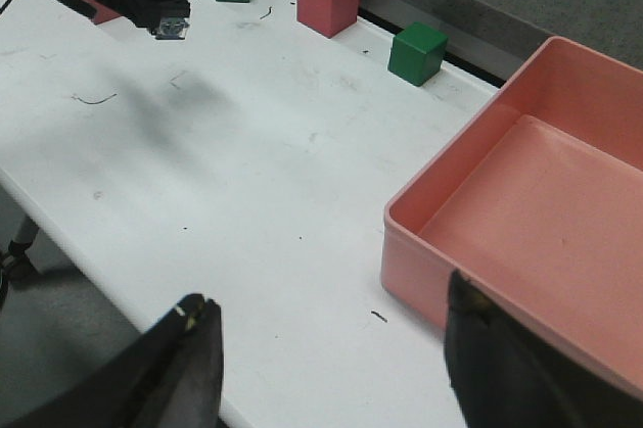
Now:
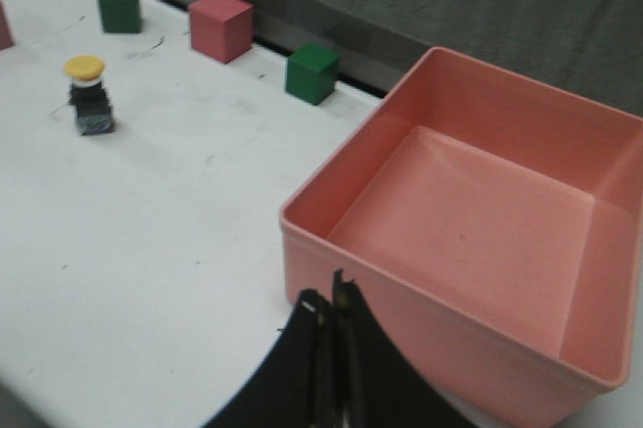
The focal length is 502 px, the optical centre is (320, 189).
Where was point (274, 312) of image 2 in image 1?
[370, 295]
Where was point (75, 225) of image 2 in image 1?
[192, 192]
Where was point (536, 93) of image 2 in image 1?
out of view
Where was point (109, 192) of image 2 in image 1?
[222, 163]
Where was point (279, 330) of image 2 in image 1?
[373, 313]
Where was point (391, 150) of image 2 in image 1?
[494, 140]
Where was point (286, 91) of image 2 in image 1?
[390, 69]
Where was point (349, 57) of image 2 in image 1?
[457, 38]
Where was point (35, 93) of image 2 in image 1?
[155, 60]
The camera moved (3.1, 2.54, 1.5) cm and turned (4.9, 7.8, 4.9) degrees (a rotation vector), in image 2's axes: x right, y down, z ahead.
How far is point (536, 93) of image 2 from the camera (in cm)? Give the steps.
Same point in image 1: out of view, so can't triangulate
Depth ≈ 52.5 cm
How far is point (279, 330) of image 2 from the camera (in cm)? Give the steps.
Same point in image 1: (373, 313)
Lens distortion: small
Without the rotation = (373, 313) rotated by (-4.9, -7.8, -4.9) degrees = (317, 356)
Disparity in x = 317 − 279 = 38 px
Pixels from centre = 317 − 320 = -3 px
Depth = (focal length × move right − pixels from centre × move ahead) ÷ disparity = (502 × 3.1 − (-3) × 1.5) ÷ 38 = (1556.2 − (-4.5)) ÷ 38 = 1560.7 ÷ 38 = 41.1 cm
